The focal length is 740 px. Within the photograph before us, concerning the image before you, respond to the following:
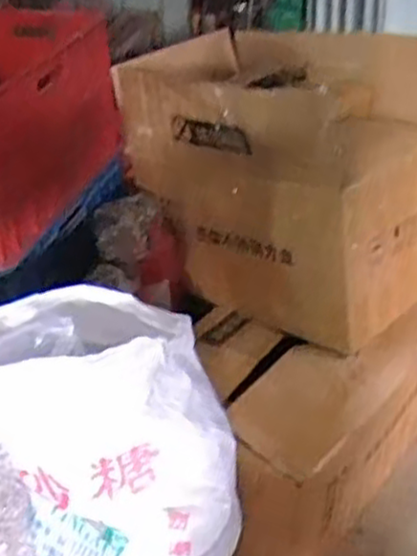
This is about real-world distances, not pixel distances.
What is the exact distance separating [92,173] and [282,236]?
19.24 inches

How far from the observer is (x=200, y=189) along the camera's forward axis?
5.223ft

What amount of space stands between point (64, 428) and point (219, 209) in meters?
0.649

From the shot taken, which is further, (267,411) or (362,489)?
(362,489)

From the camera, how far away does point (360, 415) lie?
1538 millimetres

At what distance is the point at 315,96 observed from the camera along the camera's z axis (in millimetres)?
1351

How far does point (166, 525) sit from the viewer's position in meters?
1.204

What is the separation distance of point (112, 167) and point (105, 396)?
0.759 m

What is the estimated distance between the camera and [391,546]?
1591mm

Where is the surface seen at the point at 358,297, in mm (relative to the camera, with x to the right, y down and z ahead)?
(299, 36, 1515)

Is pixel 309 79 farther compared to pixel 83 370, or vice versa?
pixel 309 79

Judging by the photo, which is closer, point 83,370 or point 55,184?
point 83,370

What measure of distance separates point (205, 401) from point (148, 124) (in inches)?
24.67

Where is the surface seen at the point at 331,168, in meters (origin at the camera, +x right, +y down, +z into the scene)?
(0.233, -0.208, 1.404)

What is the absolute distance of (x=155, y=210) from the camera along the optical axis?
1613 mm

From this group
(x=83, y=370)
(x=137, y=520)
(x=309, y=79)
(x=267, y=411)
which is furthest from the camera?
(x=309, y=79)

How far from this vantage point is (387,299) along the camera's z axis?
5.154 ft

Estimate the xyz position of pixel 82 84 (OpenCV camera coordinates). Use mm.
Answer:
(-264, -406, 1515)

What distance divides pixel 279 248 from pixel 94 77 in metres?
0.525

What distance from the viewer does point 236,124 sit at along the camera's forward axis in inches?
56.40

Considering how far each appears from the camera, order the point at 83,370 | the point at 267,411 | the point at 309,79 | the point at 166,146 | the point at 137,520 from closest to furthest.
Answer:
1. the point at 83,370
2. the point at 137,520
3. the point at 267,411
4. the point at 166,146
5. the point at 309,79

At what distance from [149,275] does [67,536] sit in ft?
2.088

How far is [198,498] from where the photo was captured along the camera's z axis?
3.942 feet
